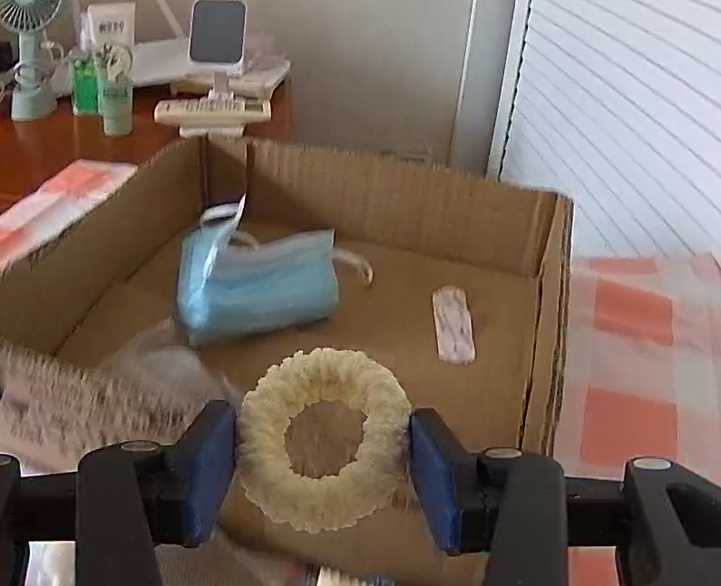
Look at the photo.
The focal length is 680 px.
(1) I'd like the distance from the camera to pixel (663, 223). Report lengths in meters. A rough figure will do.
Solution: Depth: 0.57 m.
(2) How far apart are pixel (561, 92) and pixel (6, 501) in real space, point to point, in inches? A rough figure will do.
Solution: It's about 32 in.
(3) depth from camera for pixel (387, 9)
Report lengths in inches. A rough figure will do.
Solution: I'd say 37 in.
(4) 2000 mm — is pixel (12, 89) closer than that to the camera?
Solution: Yes
